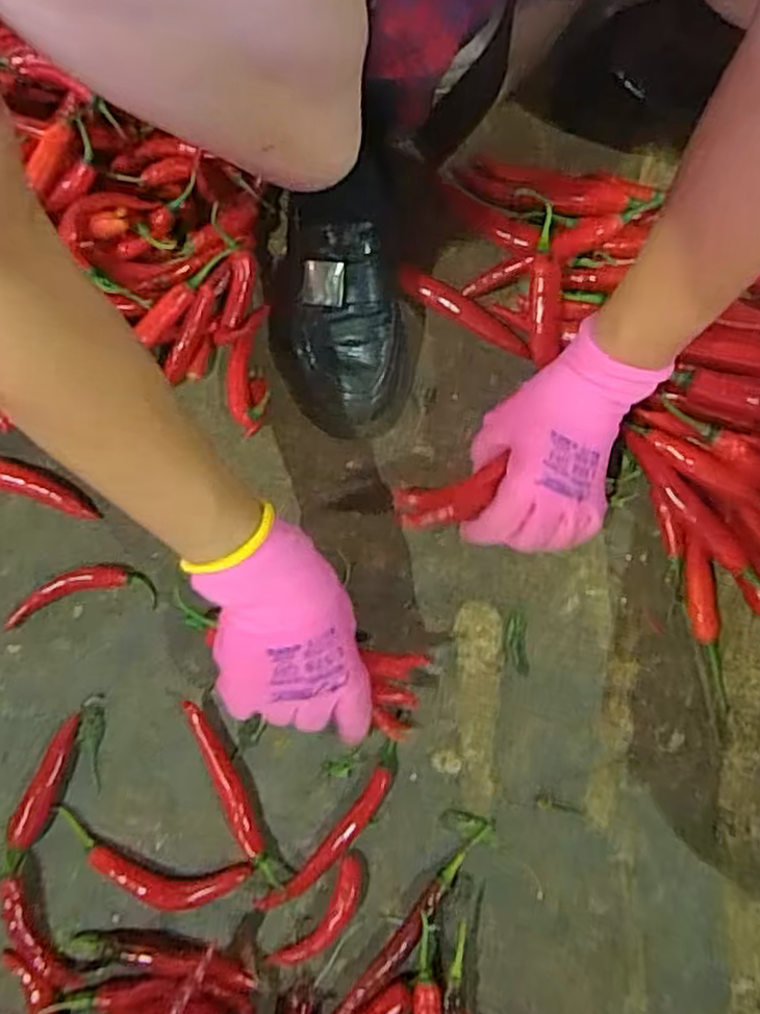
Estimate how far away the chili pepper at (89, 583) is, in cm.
53.2
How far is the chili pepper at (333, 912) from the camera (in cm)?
49.0
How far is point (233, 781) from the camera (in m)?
0.49
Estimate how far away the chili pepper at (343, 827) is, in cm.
49.7
